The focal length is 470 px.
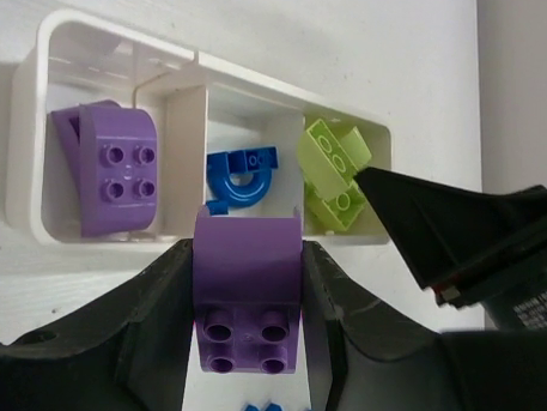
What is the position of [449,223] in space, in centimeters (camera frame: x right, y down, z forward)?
(9.9, 1.0, 26.4)

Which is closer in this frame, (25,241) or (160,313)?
(160,313)

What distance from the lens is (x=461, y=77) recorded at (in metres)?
0.66

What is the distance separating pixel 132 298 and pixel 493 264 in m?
0.22

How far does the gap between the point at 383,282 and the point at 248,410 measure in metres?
0.21

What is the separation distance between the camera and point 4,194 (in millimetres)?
221

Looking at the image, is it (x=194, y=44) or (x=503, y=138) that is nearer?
(x=194, y=44)

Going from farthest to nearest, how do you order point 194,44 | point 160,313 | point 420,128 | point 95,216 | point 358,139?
1. point 420,128
2. point 358,139
3. point 194,44
4. point 95,216
5. point 160,313

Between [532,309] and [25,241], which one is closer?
[25,241]

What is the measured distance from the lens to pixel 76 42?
204 mm

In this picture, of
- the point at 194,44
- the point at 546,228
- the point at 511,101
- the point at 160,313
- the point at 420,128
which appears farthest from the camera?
the point at 511,101

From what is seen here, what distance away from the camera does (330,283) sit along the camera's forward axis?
0.347 feet

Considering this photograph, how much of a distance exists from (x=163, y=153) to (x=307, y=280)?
7.12 inches

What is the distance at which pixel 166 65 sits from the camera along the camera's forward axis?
0.23m

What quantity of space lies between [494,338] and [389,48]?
0.51 m

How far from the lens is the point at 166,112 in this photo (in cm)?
28.2

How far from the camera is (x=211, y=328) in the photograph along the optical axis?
0.466 feet

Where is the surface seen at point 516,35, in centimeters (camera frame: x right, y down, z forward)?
(37.4, -26.2, 71.1)

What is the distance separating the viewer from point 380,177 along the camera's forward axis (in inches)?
11.06

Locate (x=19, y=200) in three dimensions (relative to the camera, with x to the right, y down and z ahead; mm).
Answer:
(-103, -2, 190)

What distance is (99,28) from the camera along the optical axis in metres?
0.20

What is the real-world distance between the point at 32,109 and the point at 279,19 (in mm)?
240

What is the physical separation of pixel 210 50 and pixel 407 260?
0.19 meters
